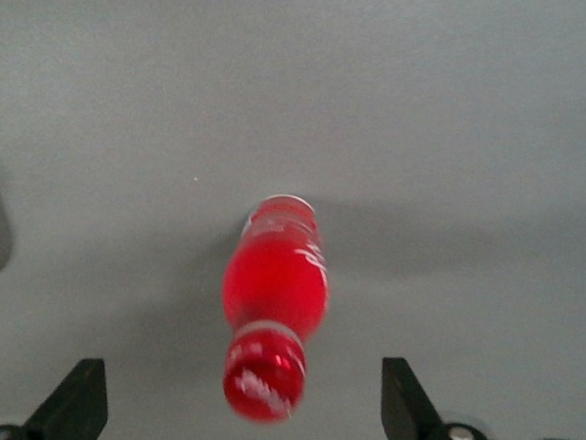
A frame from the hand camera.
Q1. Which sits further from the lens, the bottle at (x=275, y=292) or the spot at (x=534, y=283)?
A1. The spot at (x=534, y=283) is further away.

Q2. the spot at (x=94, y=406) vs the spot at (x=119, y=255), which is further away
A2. That would be the spot at (x=119, y=255).

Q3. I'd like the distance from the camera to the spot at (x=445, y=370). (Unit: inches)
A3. 13.9 inches or so.

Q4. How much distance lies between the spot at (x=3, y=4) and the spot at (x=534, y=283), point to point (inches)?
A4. Approximately 15.8 inches.

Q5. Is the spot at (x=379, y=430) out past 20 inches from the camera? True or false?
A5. false

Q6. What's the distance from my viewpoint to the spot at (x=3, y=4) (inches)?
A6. It's roughly 11.1 inches from the lens.

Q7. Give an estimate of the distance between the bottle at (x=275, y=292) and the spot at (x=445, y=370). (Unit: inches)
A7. ~8.5 inches

